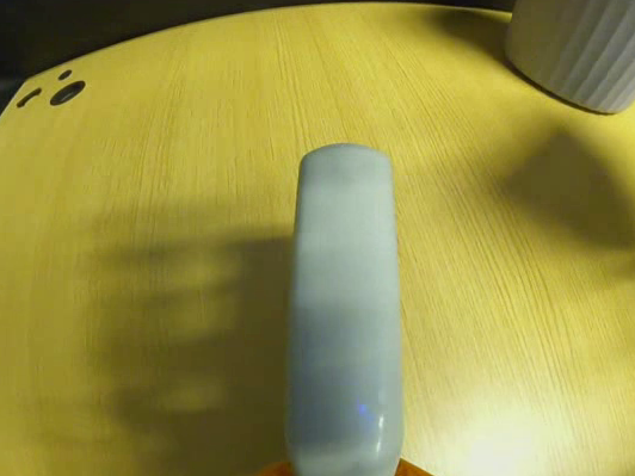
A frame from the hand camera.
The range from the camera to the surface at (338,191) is 12.5 centimetres.
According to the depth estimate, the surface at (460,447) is 17.9 centimetres from the camera.
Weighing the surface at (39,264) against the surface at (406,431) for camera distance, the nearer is the surface at (406,431).
